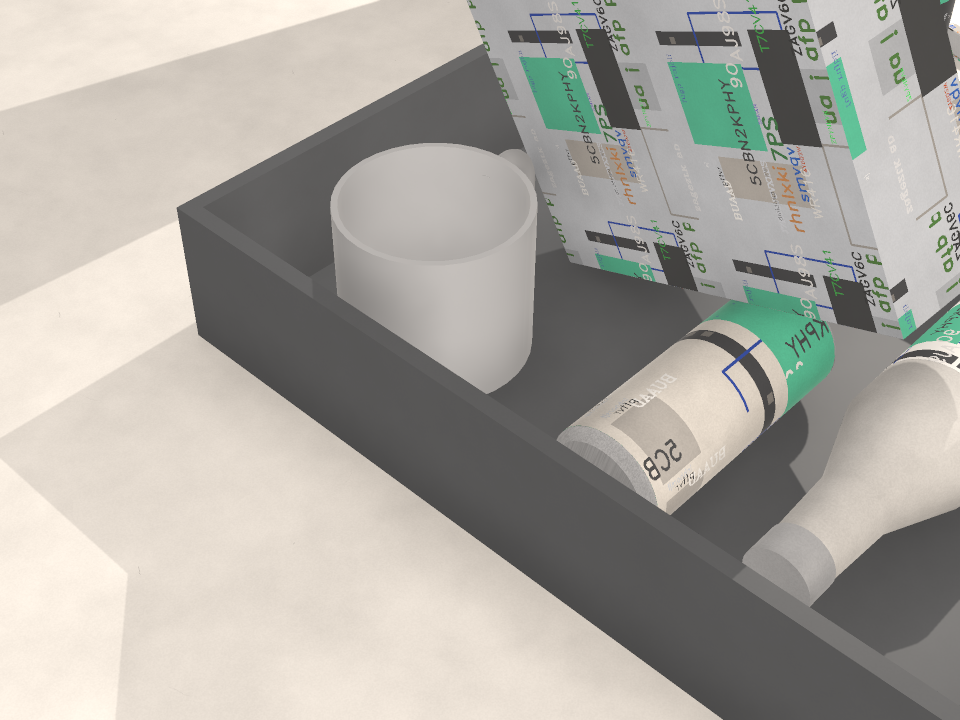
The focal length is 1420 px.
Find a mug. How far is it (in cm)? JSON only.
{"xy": [443, 224], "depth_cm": 67.9}
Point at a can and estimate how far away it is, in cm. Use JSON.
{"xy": [703, 401], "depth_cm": 57.0}
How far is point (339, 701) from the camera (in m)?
0.527
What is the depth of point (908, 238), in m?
0.530
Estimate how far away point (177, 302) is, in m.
0.695
